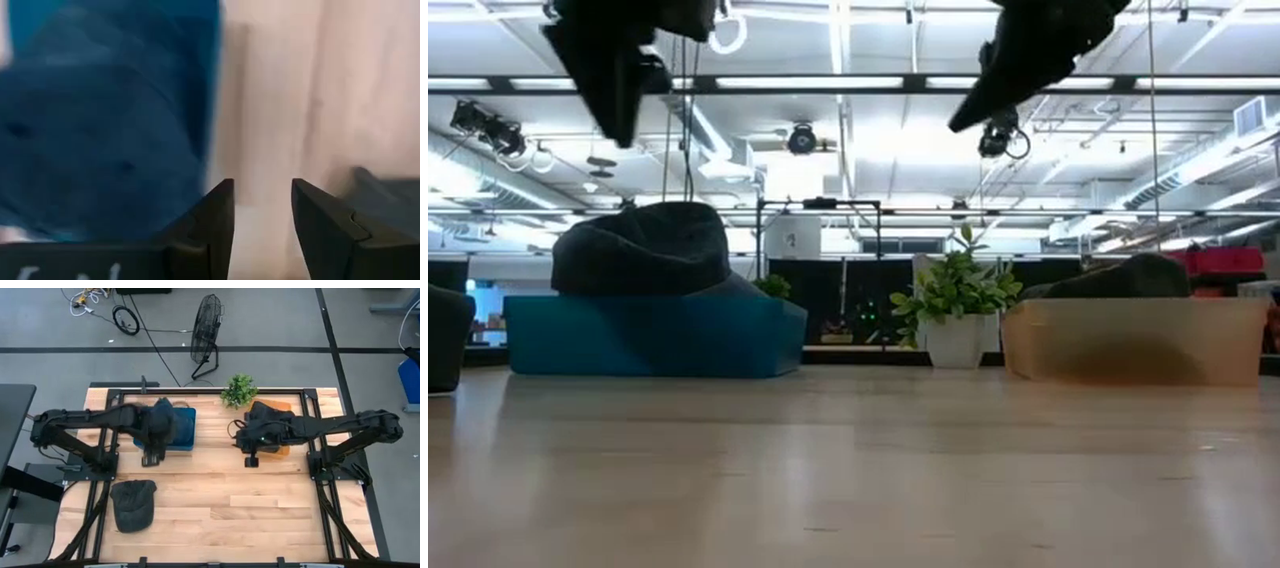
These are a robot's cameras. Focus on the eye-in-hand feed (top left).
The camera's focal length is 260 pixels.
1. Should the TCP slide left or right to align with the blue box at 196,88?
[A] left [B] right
[A] left
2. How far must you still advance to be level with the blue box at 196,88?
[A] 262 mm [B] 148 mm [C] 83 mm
[B] 148 mm
